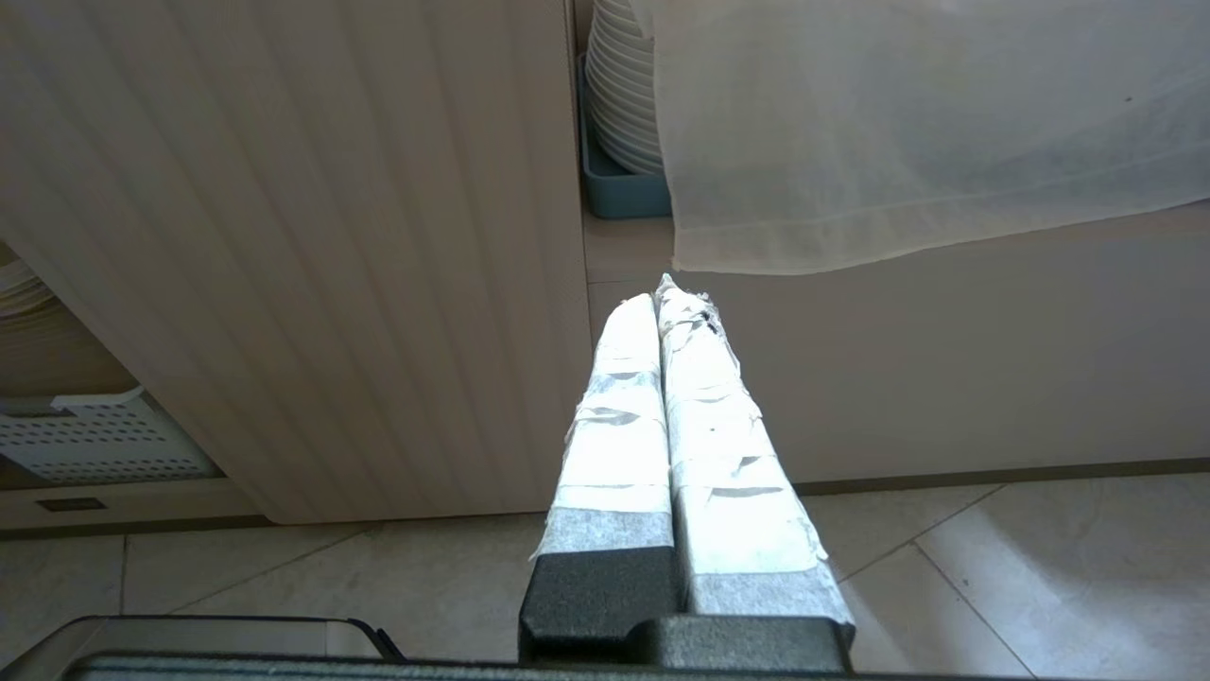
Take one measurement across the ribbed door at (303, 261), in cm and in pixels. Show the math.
Actual span ≈ 39.7 cm
Edges: (28, 261), (583, 261)
Span in the image = 583 - 28 = 555 px
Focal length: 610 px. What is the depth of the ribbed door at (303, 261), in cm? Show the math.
Depth = focal length * actual span / span in the image = 610 * 39.7 / 555 = 43.6 cm
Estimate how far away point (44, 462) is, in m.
0.661
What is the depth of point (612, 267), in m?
0.483
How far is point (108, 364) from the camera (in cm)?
58.4
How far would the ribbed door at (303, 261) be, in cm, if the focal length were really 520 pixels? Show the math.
Depth = focal length * actual span / span in the image = 520 * 39.7 / 555 = 37.2 cm
